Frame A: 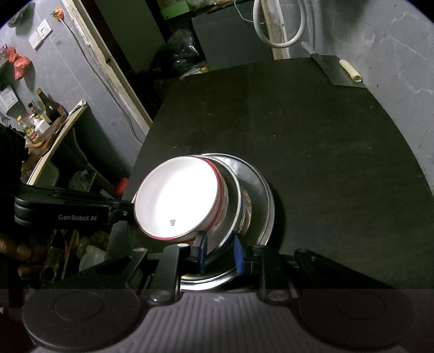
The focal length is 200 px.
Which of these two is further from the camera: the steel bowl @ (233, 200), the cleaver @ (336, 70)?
cleaver
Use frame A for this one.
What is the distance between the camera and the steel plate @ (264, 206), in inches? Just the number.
7.3
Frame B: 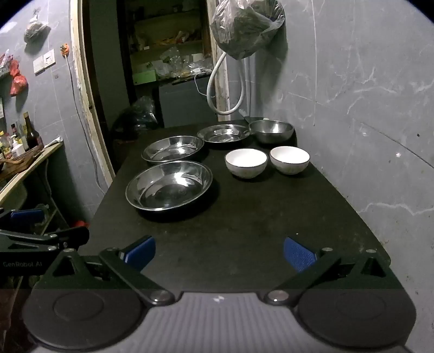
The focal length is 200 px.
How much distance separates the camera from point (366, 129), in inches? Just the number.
9.4
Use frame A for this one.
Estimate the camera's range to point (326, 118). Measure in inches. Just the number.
11.0
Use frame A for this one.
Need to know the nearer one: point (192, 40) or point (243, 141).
point (243, 141)
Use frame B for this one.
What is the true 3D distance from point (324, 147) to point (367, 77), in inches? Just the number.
7.5
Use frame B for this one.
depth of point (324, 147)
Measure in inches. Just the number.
14.8
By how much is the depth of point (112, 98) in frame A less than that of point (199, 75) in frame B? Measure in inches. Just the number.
16.9
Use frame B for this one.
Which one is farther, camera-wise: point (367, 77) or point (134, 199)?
point (134, 199)
